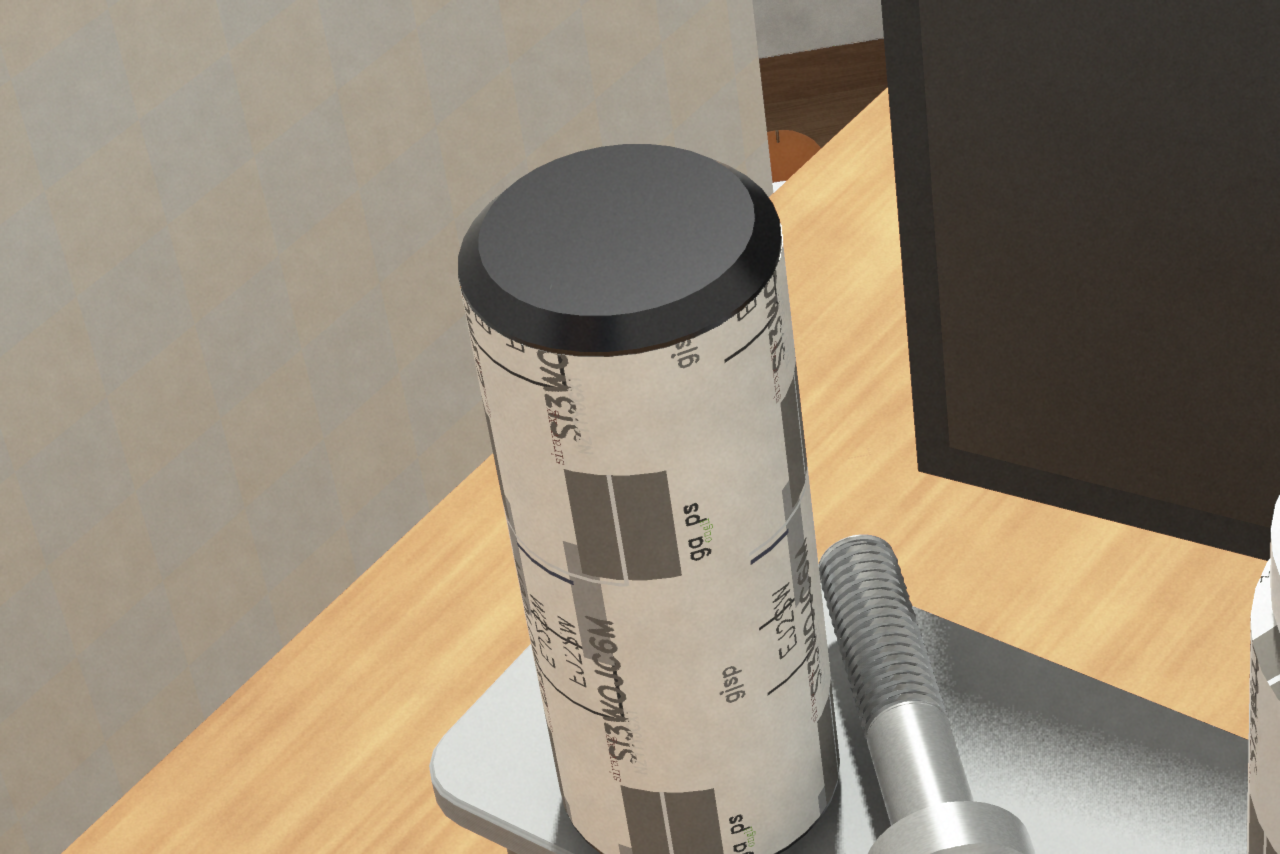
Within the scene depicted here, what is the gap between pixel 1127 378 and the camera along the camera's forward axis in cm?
68.7

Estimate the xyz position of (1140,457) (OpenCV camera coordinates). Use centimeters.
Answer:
(11.2, 0.7, 70.0)

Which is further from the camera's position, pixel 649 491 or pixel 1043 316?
pixel 1043 316

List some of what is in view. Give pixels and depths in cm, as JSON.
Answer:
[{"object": "can", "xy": [657, 496], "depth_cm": 50.7}]

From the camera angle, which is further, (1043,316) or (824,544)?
(824,544)

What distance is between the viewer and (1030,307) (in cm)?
68.7

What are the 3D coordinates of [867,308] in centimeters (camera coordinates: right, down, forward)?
(6.9, -3.6, 94.9)

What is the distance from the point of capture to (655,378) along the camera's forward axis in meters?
0.491

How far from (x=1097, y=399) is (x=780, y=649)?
0.178 metres

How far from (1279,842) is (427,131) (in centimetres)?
83.5

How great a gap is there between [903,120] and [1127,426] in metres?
0.088

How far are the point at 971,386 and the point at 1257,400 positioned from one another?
6.9cm

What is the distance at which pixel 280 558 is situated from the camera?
4.218 ft

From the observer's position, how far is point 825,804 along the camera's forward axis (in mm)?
577

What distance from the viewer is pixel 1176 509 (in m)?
0.706

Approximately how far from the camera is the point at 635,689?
53.7 centimetres

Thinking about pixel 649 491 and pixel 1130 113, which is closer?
pixel 649 491

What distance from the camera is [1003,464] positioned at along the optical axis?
72.3 cm
